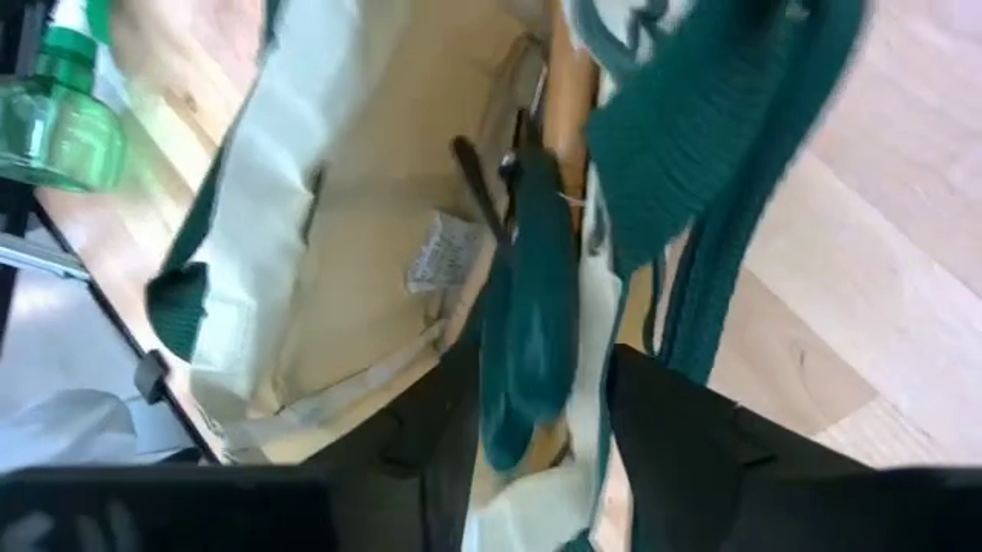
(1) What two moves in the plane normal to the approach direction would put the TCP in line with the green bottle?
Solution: left by 31.9 cm, then up by 2.7 cm
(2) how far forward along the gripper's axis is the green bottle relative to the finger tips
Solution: 26.9 cm
